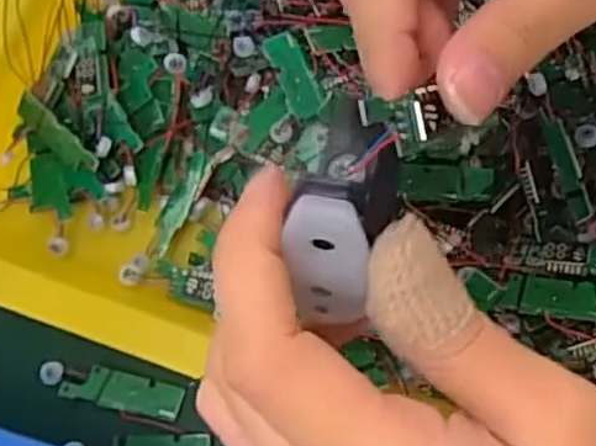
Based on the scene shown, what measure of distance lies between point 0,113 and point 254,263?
212mm

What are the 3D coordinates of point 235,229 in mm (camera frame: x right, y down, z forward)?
(-11, 1, 152)

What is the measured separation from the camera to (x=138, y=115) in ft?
1.03

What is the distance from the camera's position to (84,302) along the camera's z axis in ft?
0.95

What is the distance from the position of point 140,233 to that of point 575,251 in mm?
166

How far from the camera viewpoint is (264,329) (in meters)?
0.14

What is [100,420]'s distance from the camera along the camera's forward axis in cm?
30.7

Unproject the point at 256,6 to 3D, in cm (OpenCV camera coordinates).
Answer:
(-1.5, -8.9, 32.1)

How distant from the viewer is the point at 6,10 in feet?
1.05

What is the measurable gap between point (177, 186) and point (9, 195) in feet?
0.22

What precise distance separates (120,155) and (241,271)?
18.2 centimetres

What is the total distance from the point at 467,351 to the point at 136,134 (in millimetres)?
191

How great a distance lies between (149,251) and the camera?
31.4cm

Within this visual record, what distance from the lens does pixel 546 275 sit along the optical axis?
0.844ft

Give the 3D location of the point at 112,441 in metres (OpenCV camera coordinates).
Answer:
(-0.063, 0.077, 0.305)

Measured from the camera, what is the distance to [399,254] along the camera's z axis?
0.486ft

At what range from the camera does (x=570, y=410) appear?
14.9cm

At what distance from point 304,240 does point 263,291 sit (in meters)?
0.01
